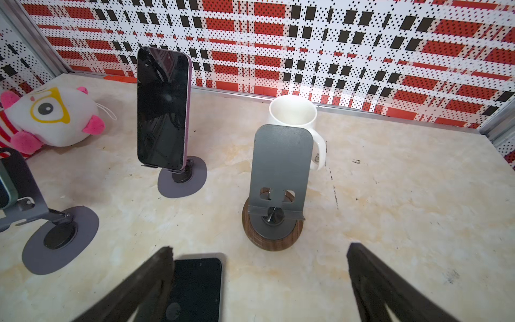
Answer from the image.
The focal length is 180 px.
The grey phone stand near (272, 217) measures 6.7 cm across.
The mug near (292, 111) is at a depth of 33.8 cm.
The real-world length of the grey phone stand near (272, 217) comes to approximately 16.0 cm.
